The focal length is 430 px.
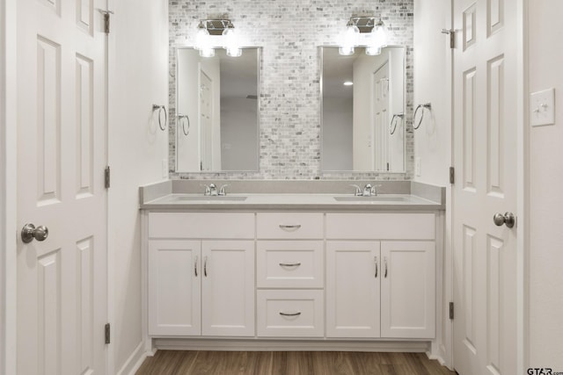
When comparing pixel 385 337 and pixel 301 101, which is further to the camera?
pixel 301 101

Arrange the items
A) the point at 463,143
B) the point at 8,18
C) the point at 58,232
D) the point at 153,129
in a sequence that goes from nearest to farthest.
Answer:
the point at 8,18 → the point at 58,232 → the point at 463,143 → the point at 153,129

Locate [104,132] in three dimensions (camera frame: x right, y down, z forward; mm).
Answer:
(-815, -255, 1971)

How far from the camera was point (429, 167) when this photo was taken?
266cm

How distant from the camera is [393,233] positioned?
2461 mm

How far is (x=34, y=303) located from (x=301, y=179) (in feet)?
6.42

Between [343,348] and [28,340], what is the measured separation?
173cm

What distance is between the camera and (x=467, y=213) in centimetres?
212

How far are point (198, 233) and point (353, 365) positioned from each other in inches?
45.3

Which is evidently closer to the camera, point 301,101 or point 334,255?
point 334,255

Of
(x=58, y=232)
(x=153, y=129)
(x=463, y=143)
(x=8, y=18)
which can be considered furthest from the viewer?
(x=153, y=129)

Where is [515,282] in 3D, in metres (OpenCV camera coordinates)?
(0.91, 0.37, 1.67)

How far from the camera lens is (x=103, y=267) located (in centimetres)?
199

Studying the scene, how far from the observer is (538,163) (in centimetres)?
142

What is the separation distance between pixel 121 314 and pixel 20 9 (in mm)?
1475

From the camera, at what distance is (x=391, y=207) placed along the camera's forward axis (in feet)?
8.00

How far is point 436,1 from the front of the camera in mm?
2523

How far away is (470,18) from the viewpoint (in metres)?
2.08

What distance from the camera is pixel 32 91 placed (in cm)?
143

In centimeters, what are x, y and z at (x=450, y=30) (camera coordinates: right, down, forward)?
(90, -84, 229)

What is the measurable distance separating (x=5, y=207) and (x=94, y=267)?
0.71 metres

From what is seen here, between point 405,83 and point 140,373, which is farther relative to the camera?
point 405,83

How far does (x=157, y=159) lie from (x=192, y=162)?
332 millimetres
